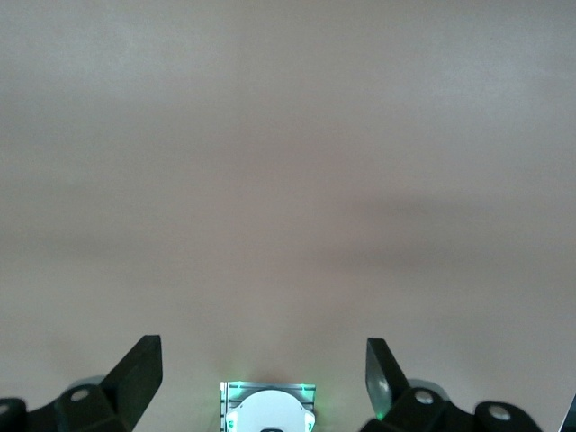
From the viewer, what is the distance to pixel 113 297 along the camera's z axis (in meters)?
0.645

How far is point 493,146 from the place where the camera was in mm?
586

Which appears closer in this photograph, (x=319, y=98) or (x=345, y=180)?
(x=319, y=98)

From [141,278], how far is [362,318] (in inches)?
16.68

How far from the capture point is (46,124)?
0.547m

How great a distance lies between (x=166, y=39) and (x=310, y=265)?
0.436 m

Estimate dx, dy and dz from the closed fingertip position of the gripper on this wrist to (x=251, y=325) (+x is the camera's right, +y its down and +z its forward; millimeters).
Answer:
(-64, 150, 511)

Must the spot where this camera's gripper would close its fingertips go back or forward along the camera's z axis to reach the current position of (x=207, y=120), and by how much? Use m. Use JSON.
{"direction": "forward", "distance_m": 0.392}

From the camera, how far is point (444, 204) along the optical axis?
0.615 meters

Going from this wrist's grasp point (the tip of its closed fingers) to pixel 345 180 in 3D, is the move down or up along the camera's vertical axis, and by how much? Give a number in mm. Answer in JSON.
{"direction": "up", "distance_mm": 123}

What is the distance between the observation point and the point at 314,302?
66.5cm

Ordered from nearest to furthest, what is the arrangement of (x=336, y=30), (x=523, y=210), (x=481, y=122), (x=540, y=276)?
(x=336, y=30), (x=481, y=122), (x=523, y=210), (x=540, y=276)

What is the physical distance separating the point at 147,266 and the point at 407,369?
562 mm

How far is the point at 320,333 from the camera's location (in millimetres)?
687

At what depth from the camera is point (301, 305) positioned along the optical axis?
2.185 feet

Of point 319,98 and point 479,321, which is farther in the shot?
point 479,321

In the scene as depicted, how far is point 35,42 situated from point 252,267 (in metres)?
0.483

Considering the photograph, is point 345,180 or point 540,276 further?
point 540,276

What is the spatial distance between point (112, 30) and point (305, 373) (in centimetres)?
70.0

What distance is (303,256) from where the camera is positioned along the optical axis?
0.634 meters

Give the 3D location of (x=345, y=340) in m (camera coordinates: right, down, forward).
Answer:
(0.110, 0.247, 0.695)

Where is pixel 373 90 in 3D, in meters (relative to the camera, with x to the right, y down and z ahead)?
(0.133, -0.202, 0.551)

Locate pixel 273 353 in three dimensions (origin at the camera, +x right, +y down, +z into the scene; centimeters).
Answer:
(-3.4, 27.3, 69.8)

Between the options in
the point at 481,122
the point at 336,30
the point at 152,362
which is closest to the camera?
the point at 152,362

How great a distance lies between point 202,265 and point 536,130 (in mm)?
622

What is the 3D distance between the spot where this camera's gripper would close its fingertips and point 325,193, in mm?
453

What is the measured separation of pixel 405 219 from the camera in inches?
24.41
